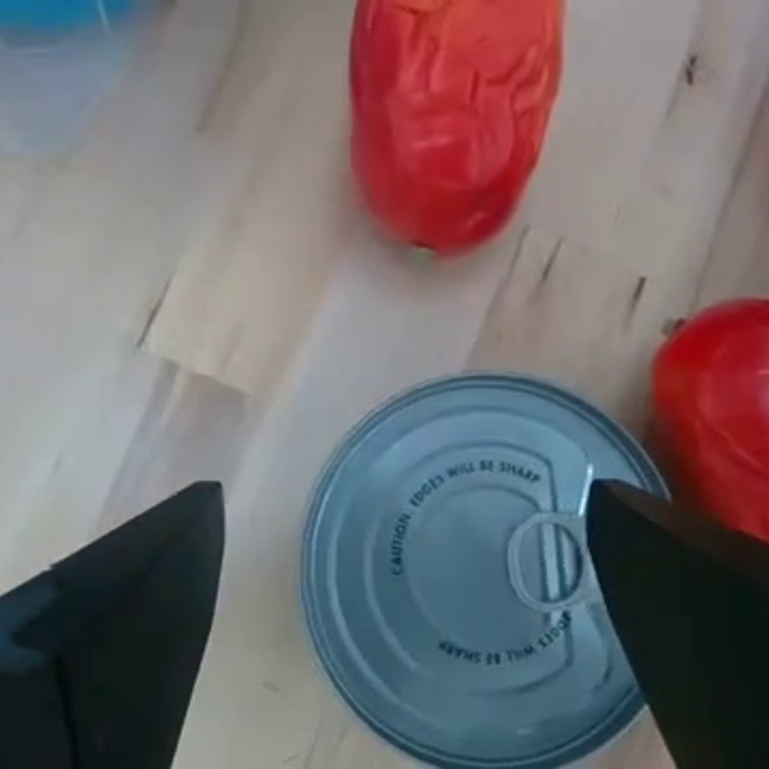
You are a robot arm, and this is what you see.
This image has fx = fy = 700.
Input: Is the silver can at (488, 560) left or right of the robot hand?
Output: Right.
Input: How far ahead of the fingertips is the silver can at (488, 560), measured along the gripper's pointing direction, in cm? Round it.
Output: 3 centimeters.
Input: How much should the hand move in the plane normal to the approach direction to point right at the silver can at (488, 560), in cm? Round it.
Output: 2 centimeters to the right, 3 centimeters down.
